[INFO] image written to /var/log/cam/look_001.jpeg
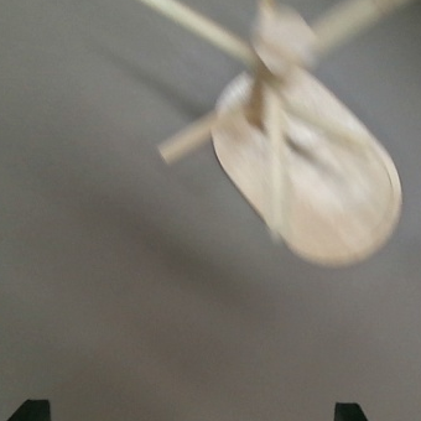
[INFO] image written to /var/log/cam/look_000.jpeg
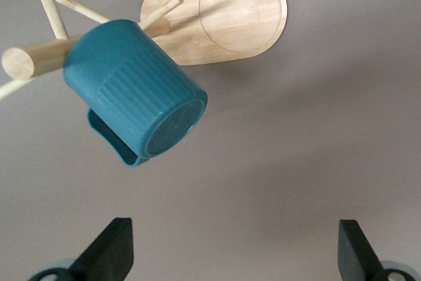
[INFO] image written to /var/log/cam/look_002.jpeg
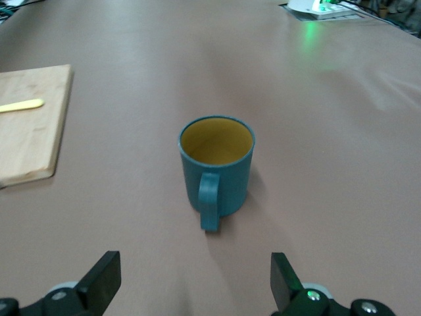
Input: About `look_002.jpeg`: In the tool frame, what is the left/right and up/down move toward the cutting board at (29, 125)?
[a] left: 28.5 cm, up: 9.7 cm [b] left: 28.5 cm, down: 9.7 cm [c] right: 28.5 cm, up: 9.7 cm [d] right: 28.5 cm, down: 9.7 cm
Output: a
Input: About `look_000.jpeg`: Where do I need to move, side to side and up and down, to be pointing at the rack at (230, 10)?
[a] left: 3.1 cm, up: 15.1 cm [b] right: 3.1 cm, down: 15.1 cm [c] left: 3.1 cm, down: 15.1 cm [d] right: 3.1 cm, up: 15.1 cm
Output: a
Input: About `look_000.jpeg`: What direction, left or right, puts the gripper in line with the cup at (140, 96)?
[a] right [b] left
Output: b
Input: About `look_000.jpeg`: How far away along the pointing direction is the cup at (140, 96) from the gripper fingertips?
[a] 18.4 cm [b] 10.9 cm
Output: b
